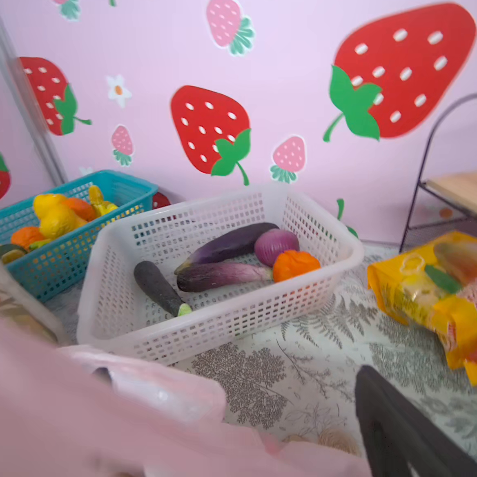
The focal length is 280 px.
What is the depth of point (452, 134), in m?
0.423
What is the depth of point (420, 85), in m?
0.410
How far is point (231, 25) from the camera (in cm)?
46.3
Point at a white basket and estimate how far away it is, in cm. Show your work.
Pixel: (219, 331)
Edge pixels: (78, 310), (351, 235)
Size in the image = sqrt((351 - 78)^2 + (310 - 235)^2) = 283 px
Real size: about 34.9 cm
Distance = focal length * real size / size in the image = 280 * 34.9 / 283 = 34.5 cm
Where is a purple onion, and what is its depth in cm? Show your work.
Pixel: (275, 246)
Edge pixels: (257, 257), (293, 234)
Size in the image = sqrt((293 - 257)^2 + (257 - 234)^2) = 43 px
Real size: about 6.9 cm
Distance = focal length * real size / size in the image = 280 * 6.9 / 43 = 44.9 cm
